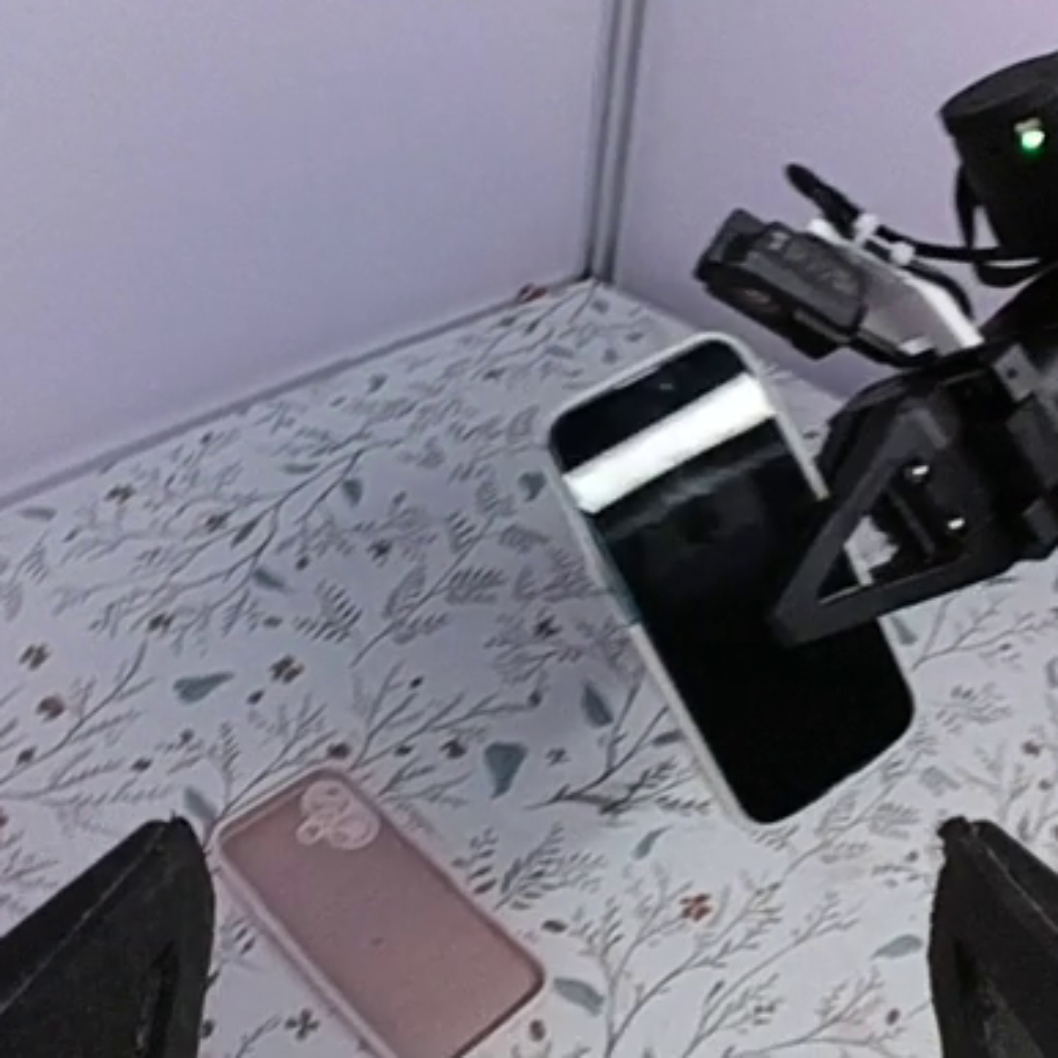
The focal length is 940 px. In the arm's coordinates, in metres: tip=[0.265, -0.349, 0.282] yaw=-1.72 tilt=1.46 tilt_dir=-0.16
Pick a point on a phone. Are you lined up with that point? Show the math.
Phone: at (692, 489)
Spot straight below the gripper: below the image
Offset right in the image ≈ 0.044 m
Offset up in the image ≈ 0.170 m
Image right, in the arm's axes = (cos(yaw), sin(yaw)) = (cos(-1.72), sin(-1.72)) = (-0.149, -0.989)
Image up, in the arm's axes = (-sin(yaw), cos(yaw)) = (0.989, -0.149)
Move = offset right · image right + offset up · image up = 0.044 · (-0.149, -0.989) + 0.170 · (0.989, -0.149) = (0.162, -0.069) m
Target = tip + move = (0.265, -0.349) + (0.162, -0.069) = (0.427, -0.418) m
Distance to move = √(0.162² + (-0.069)²) = 0.176 m
Lined up (within 0.02 m)? 0.176 ≥ 0.02, so no
